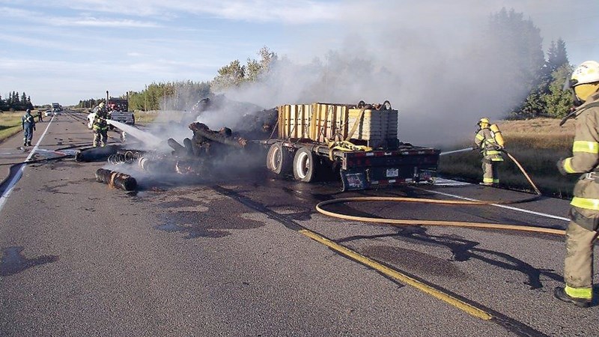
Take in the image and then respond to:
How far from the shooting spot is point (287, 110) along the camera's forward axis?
12938 millimetres

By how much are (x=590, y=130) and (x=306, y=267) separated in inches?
117

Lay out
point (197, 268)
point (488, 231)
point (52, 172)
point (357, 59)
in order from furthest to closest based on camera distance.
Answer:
point (357, 59) > point (52, 172) > point (488, 231) > point (197, 268)

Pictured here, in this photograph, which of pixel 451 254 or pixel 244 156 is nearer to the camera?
pixel 451 254

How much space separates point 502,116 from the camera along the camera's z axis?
95.8 ft

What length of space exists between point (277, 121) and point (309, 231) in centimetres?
716

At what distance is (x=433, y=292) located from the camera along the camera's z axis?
4500 mm

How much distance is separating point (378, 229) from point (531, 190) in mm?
5573

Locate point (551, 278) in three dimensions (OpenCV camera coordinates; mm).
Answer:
(2574, 1121, 4969)

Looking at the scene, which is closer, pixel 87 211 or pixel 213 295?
pixel 213 295

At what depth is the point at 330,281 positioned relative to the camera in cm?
483

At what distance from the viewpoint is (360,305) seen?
4.21 meters

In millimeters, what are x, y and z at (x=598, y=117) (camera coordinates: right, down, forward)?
(2486, -420, 4043)

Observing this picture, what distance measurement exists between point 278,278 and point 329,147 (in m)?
5.77

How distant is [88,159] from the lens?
15.6 m

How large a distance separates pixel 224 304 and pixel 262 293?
1.33 ft

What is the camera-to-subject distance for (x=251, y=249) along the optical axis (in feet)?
19.5

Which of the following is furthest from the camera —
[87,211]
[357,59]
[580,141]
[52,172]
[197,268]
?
[357,59]

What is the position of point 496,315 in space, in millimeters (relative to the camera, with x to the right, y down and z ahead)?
(1620, 1208, 3994)

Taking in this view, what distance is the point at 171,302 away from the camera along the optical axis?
4.34 metres

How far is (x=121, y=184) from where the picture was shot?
10250mm

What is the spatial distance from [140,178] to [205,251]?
6.46 metres

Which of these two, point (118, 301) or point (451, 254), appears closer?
point (118, 301)
